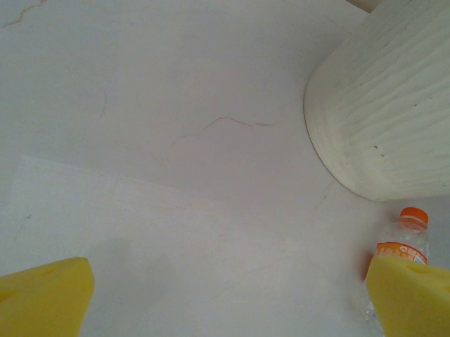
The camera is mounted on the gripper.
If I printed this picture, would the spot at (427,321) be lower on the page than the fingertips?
yes

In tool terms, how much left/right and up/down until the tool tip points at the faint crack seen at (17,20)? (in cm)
19.8 centimeters left; 8.5 centimeters up

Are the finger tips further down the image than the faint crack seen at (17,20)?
yes

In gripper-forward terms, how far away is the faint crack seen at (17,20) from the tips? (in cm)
approx. 22.1 centimeters

